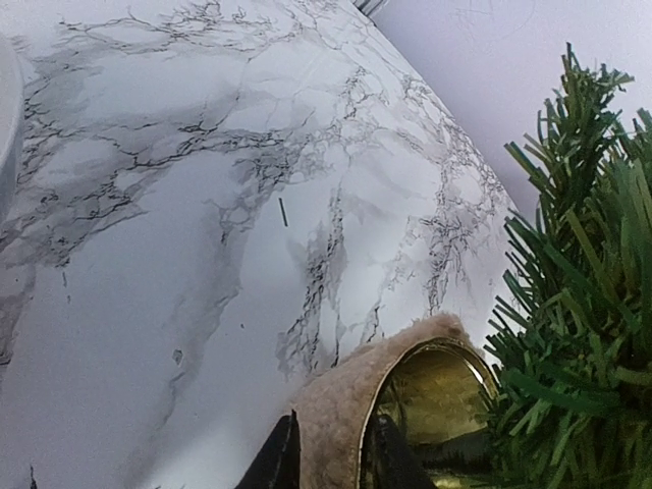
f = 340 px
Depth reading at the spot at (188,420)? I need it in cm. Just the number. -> 11.7
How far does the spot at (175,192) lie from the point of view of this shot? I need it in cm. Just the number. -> 15.5
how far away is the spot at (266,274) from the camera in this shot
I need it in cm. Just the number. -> 17.0
